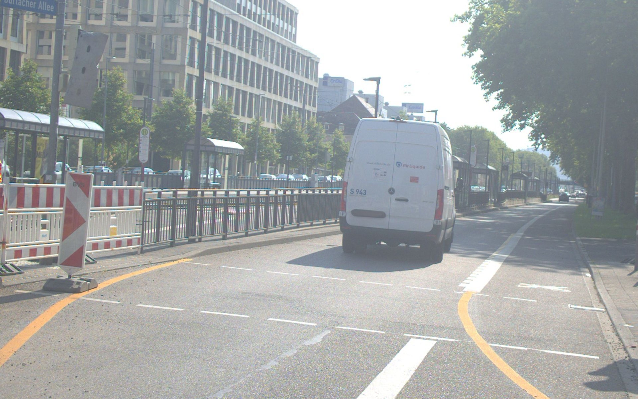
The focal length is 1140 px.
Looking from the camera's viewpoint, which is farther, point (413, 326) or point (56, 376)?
point (413, 326)

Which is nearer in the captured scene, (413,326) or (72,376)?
(72,376)

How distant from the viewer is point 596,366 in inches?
399

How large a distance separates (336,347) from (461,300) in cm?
520

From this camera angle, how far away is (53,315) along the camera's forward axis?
34.7 feet

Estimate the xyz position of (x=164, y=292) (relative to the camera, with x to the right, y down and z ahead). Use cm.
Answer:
(-174, 110, 1302)

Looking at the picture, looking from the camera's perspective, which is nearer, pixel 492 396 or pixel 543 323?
pixel 492 396

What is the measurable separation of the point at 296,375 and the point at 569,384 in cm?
227

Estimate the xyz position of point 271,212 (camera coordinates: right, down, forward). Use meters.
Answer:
(-0.95, 0.37, 24.16)

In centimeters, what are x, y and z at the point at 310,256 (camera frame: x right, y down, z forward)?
(-11, 106, 1999)

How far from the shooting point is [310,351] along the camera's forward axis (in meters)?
9.66

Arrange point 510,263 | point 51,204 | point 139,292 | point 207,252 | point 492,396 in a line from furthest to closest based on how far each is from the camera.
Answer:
point 510,263, point 207,252, point 51,204, point 139,292, point 492,396

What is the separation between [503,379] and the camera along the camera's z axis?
915 cm

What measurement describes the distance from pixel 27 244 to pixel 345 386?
6.03 metres

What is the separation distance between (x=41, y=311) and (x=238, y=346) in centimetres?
237

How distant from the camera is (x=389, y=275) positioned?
17.5m

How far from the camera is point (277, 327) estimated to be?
11.0m

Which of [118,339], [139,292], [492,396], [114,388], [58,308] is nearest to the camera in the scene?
[114,388]

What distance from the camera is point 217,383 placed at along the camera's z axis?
317 inches

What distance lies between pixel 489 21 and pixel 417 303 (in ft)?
113

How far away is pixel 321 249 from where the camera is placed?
21850 millimetres

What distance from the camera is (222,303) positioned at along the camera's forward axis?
12419 millimetres

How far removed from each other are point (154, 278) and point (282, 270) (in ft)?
9.64
